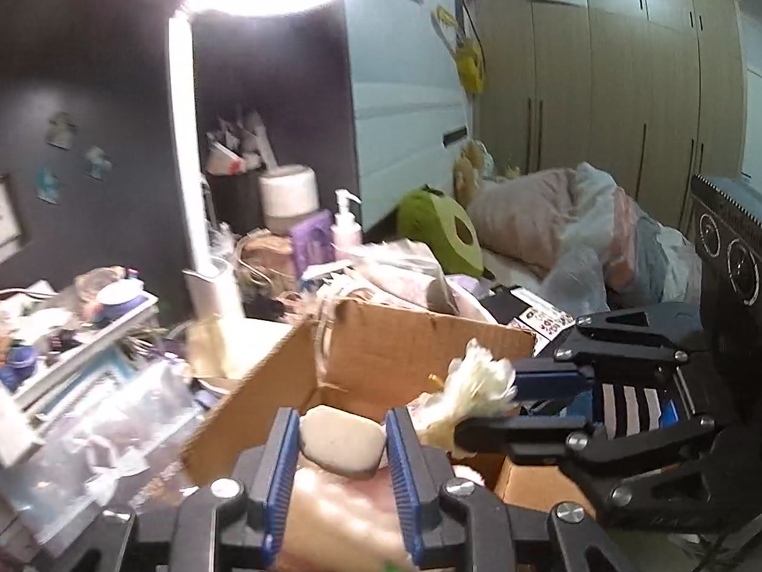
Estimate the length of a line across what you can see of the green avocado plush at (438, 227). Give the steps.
Real size ≈ 26.8 cm
Opposite edges: (400, 199), (483, 261)
Size in pixels = √((483 − 400)² + (261 − 199)²) = 104 px
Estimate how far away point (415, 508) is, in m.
0.07
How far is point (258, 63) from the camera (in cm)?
50.9
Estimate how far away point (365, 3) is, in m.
0.83
